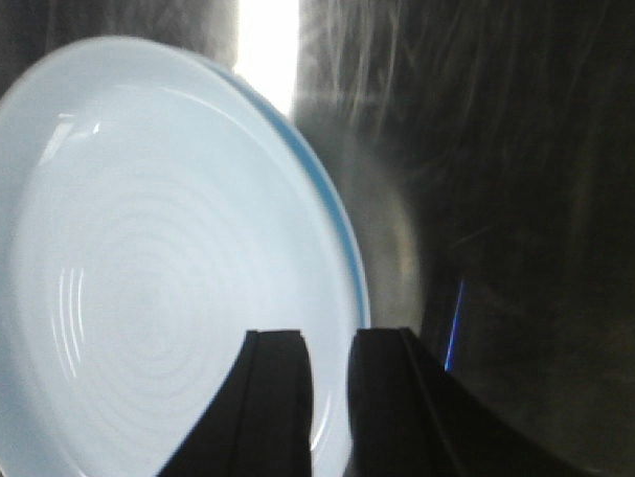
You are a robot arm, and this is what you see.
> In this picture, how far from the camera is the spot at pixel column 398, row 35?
16.7 cm
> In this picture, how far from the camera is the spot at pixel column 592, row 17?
14.5 cm
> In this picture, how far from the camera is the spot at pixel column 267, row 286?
18.2 cm
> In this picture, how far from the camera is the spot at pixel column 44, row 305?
22.6 cm
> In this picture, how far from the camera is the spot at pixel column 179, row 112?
19.1 cm
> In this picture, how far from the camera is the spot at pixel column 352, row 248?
17.5 cm
